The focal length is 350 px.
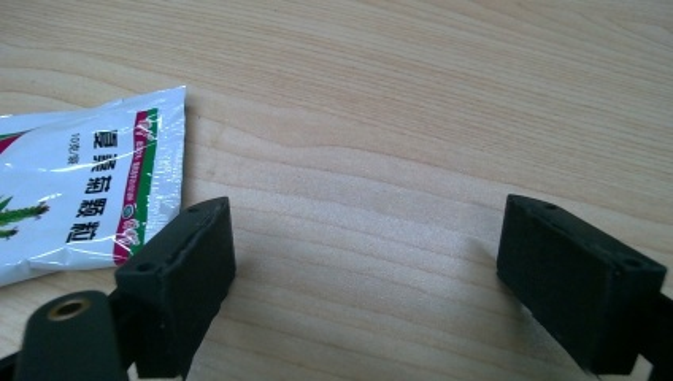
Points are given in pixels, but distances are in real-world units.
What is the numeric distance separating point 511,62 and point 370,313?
11.9 centimetres

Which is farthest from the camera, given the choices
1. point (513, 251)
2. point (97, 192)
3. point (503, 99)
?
point (503, 99)

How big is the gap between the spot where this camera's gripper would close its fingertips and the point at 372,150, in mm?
24

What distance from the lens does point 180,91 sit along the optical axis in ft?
0.416

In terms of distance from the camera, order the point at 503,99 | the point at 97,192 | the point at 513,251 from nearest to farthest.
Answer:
1. the point at 513,251
2. the point at 97,192
3. the point at 503,99

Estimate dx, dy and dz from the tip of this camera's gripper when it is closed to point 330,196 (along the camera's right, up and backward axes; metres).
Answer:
(-0.010, 0.005, -0.002)

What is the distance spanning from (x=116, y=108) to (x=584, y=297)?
5.74 inches

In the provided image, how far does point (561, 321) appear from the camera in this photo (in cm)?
6.8

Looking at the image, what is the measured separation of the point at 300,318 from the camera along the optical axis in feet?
0.314

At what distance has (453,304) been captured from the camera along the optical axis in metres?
0.097

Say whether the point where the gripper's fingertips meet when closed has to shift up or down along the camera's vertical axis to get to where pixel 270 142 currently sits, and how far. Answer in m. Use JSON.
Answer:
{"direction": "up", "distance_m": 0.024}

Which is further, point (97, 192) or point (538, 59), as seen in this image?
point (538, 59)

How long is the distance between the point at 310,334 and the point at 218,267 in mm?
33

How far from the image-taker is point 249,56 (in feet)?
0.480

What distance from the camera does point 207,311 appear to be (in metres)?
0.073

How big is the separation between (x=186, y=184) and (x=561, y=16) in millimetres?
178

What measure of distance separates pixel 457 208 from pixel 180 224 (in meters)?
0.082

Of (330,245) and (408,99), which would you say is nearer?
(330,245)

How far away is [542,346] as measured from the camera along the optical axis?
92 mm

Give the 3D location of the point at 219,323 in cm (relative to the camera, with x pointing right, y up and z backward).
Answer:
(-3.2, -3.7, -9.5)

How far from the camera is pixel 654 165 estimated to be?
0.391ft

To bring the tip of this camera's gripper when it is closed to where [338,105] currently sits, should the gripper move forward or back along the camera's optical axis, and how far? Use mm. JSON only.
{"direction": "forward", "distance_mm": 20}

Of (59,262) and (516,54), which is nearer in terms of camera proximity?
(59,262)

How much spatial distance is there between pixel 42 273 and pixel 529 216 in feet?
0.423

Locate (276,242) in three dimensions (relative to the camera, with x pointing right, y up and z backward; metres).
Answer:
(-0.018, -0.016, -0.106)

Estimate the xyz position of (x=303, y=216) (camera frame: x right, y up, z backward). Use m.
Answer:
(-0.010, -0.008, -0.110)

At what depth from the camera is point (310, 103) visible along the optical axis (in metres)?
0.133
